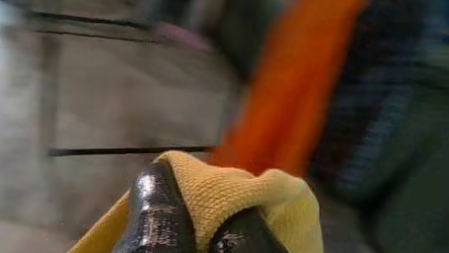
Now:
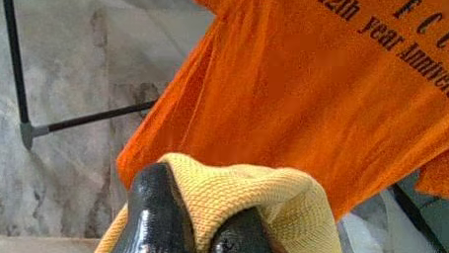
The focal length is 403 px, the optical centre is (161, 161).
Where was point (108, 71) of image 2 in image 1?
[126, 124]
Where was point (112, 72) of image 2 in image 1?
[129, 125]
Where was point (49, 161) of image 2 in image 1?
[62, 177]
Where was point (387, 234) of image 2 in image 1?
out of view
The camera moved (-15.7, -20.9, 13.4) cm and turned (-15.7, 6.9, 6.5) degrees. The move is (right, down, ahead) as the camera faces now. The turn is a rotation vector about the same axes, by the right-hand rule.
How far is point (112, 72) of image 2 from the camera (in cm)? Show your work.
Same point in image 1: (129, 125)
Lens distortion: small
With the camera's turn undone = (129, 125) rotated by (15.7, -6.9, -6.5) degrees = (65, 13)
Shift in y = 13 - 72 = -59 px
Pixels from centre = 13 - 161 = -148 px
Depth = (focal length * move down - pixels from centre * move ahead) / shift = (403 * (-20.9) - (-148) * 13.4) / (-59) = (-8422.7 - (-1983.2)) / (-59) = -6439.5 / (-59) = 109.1 cm
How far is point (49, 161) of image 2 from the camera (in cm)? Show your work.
Same point in image 1: (62, 177)
Lens distortion: small
With the camera's turn undone = (62, 177) rotated by (15.7, -6.9, -6.5) degrees = (2, 78)
Shift in y = 78 - 161 = -83 px
Pixels from centre = 78 - 161 = -83 px
Depth = (focal length * move down - pixels from centre * move ahead) / shift = (403 * (-20.9) - (-83) * 13.4) / (-83) = (-8422.7 - (-1112.2)) / (-83) = -7310.5 / (-83) = 88.1 cm
